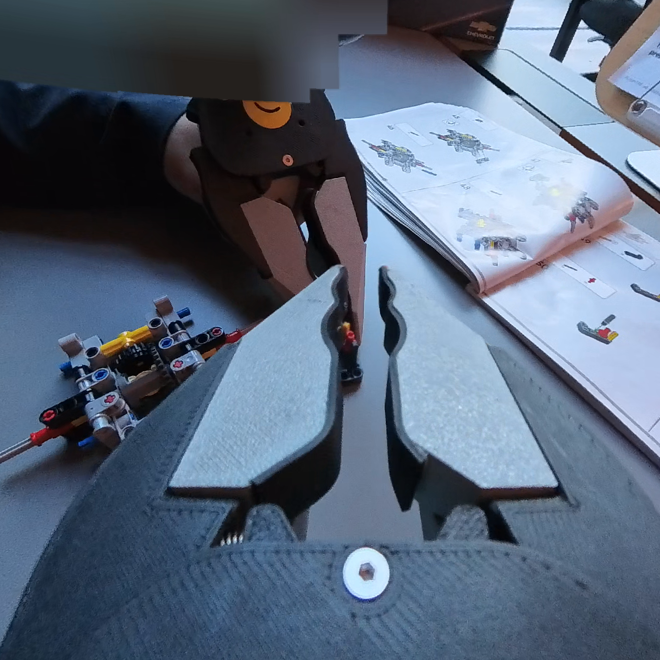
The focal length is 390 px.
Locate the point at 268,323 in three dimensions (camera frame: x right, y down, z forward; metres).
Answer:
(-0.016, -0.002, 0.105)

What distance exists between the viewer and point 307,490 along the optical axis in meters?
0.074

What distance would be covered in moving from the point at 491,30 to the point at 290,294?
0.672 meters

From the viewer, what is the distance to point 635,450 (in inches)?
8.30

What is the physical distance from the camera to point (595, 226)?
0.993 ft

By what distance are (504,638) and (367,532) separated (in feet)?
0.499

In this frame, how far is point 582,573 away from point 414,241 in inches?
11.00

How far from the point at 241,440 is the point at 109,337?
0.206 meters

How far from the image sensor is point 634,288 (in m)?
0.277

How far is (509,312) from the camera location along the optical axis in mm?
261

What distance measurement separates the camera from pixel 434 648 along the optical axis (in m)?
0.045

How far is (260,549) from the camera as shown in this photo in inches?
2.16

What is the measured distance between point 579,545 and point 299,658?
0.041 metres

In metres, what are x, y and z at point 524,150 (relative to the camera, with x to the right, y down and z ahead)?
(0.203, -0.188, 0.374)

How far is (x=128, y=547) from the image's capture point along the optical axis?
6.1cm

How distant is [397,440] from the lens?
7.5 centimetres

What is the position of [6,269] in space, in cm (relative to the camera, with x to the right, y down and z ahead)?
(-21.1, -4.2, 27.4)
